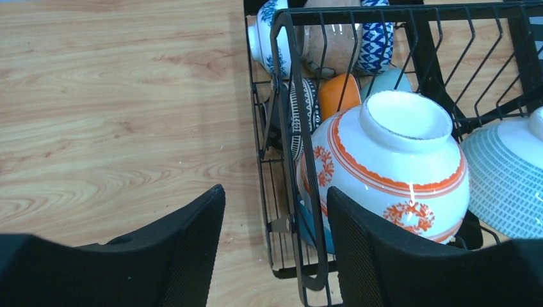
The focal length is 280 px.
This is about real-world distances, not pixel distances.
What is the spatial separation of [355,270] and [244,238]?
31.9cm

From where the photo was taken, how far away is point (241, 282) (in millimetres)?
381

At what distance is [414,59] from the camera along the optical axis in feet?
1.58

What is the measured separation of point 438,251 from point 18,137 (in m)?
0.53

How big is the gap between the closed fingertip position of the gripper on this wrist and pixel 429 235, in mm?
89

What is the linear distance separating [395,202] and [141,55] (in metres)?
0.45

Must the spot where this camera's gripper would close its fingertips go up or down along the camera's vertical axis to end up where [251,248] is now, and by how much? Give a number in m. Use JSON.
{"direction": "down", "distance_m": 0.113}

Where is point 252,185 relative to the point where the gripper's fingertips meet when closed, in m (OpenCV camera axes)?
(-0.035, 0.026, 0.265)

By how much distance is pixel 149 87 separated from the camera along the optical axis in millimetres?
433

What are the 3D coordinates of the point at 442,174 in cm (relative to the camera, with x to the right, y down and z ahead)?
(9.1, 1.0, 15.0)

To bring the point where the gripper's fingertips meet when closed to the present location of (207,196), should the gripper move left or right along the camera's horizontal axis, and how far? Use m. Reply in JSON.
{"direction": "left", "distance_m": 0.030}

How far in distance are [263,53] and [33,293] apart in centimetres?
37.0

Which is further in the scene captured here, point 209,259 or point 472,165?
point 472,165

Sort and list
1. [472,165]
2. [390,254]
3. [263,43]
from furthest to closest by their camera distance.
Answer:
1. [263,43]
2. [472,165]
3. [390,254]

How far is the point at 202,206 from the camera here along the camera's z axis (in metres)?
0.11

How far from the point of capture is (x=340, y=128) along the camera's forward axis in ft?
0.56

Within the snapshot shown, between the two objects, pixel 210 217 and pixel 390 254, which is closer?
pixel 390 254

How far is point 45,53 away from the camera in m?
0.43

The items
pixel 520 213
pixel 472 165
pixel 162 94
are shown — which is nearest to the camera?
pixel 520 213

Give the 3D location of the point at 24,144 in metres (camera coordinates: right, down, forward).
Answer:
(-0.364, -0.017, 0.395)

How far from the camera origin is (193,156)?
41.5cm

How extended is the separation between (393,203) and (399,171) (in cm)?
1.7

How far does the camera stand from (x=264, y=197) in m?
0.39

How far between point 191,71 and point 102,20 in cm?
17.3

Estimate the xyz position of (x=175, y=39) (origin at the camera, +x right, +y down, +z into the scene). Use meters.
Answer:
(-0.167, -0.194, 0.457)

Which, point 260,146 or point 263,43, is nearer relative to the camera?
point 263,43

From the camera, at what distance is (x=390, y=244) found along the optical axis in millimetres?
72
